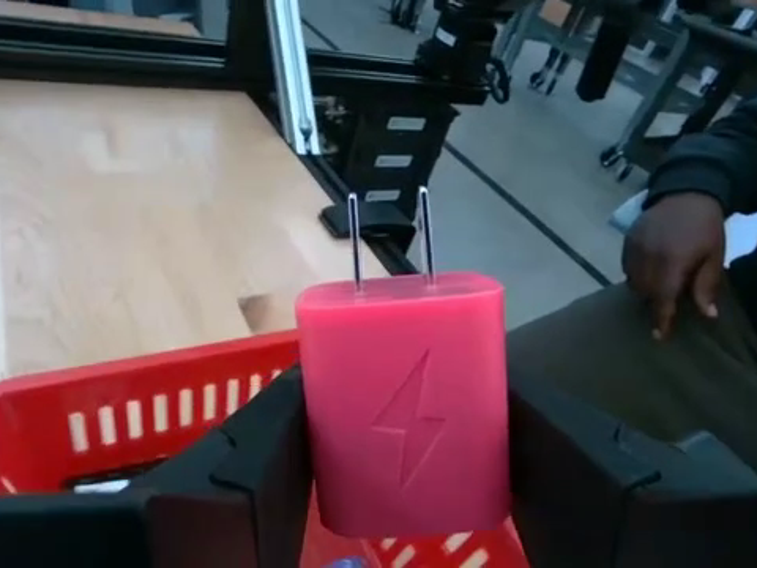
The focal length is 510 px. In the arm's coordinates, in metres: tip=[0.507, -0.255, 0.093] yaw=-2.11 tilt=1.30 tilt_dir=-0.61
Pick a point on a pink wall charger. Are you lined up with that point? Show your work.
Pink wall charger: pixel (404, 401)
Where the gripper would land if lowered straight down: (396, 378)
Error right in the picture ≈ -0.004 m
Error up in the picture ≈ -0.019 m
Picture right, in the arm's axes = (cos(yaw), sin(yaw)) = (cos(-2.11), sin(-2.11)) = (-0.513, -0.858)
Picture up, in the arm's axes = (-sin(yaw), cos(yaw)) = (0.858, -0.513)
Move = error right × picture right + error up × picture up = -0.004 × (-0.513, -0.858) + (-0.019) × (0.858, -0.513) = (-0.014, 0.013) m
Target = tip + move = (0.507, -0.255) + (-0.014, 0.013) = (0.493, -0.242) m
Distance to move = √((-0.014)² + 0.013²) = 0.019 m
Lined up (within 0.02 m)? 0.019 < 0.02, so yes
